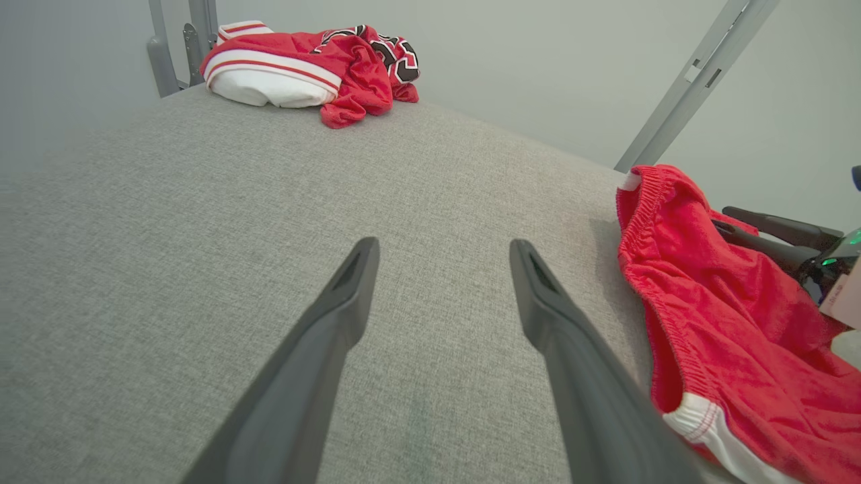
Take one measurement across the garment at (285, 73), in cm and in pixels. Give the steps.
Actual size: about 22.1 cm
Endpoints: (200, 70), (415, 78)
Size in pixels = sqrt((415 - 200)^2 + (78 - 70)^2) = 215 px
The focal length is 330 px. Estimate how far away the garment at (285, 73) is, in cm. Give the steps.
Distance from the camera = focal length * actual size / size in pixels = 330 * 22.1 / 215 = 33.9 cm
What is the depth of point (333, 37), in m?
0.34
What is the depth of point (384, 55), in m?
0.37
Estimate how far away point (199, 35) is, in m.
0.71
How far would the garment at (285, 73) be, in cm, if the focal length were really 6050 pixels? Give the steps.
Distance from the camera = focal length * actual size / size in pixels = 6050 * 22.1 / 215 = 621.9 cm
